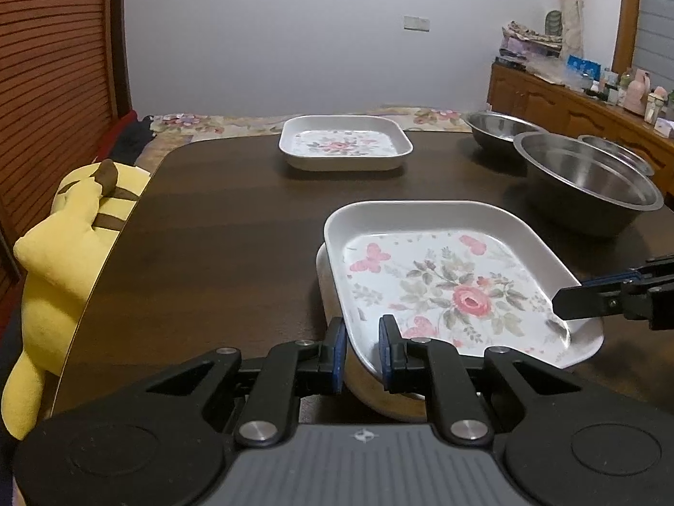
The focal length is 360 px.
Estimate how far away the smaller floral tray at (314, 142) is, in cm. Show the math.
Physical span ~ 15.2 cm
Opposite edges: (279, 143), (410, 143)
Span in pixels = 410 - 279 = 131 px
Depth = focal length * physical span / span in pixels = 360 * 15.2 / 131 = 41.8 cm
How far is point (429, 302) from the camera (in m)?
0.189
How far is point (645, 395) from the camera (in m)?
0.162
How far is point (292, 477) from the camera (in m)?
0.047
